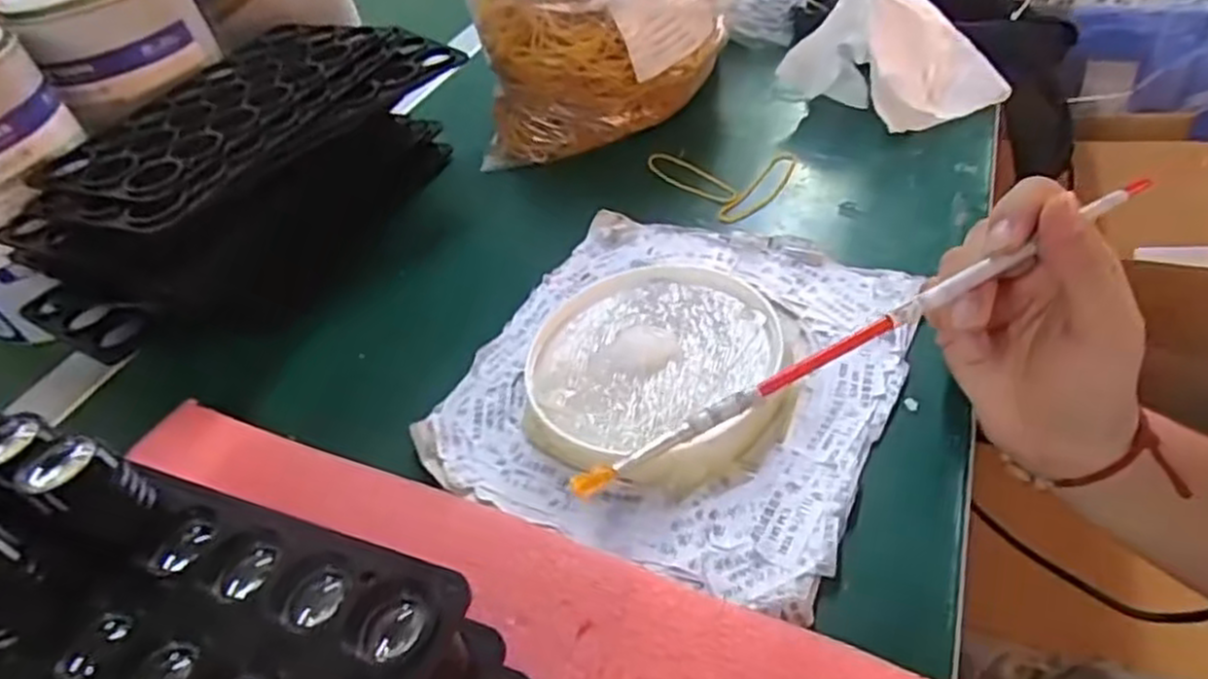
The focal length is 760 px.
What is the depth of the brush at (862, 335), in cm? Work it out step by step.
Edges: (573, 489), (1151, 182)
True size across the line of sight: about 22.3 cm
Size in pixels = sqrt((1151 - 573)^2 + (489 - 182)^2) = 654 px
Distance from the camera = focal length * true size / size in pixels = 760 * 22.3 / 654 = 25.9 cm
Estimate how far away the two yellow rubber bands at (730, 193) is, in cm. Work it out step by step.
Edges: (646, 166), (798, 167)
True size across the line of sight: about 9.8 cm
Size in pixels = sqrt((798 - 646)^2 + (167 - 166)^2) = 152 px
Distance from the camera = focal length * true size / size in pixels = 760 * 9.8 / 152 = 49.0 cm
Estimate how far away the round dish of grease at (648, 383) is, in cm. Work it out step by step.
Edges: (524, 390), (796, 392)
True size across the line of sight: about 12.7 cm
Size in pixels = sqrt((796 - 524)^2 + (392 - 390)^2) = 272 px
Distance from the camera = focal length * true size / size in pixels = 760 * 12.7 / 272 = 35.5 cm
